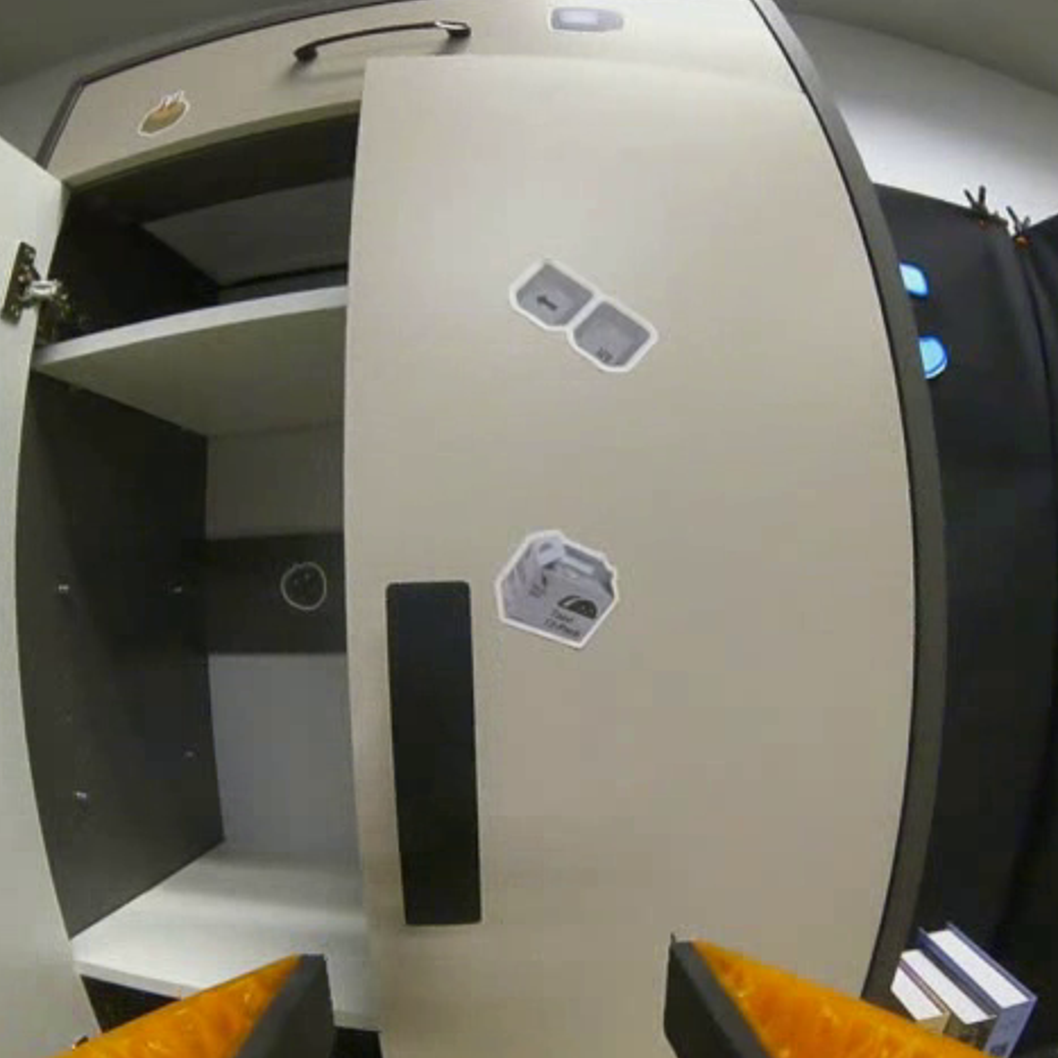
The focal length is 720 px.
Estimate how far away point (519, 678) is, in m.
0.288
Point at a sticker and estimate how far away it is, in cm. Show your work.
Pixel: (556, 585)
Edge pixels: (506, 564), (605, 614)
Size in pixels = sqrt((605 - 506)^2 + (614 - 564)^2) = 111 px
True size ≈ 4.5 cm
Distance from the camera = focal length * true size / size in pixels = 720 * 4.5 / 111 = 29.2 cm
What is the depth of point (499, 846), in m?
0.294
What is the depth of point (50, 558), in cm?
41.2
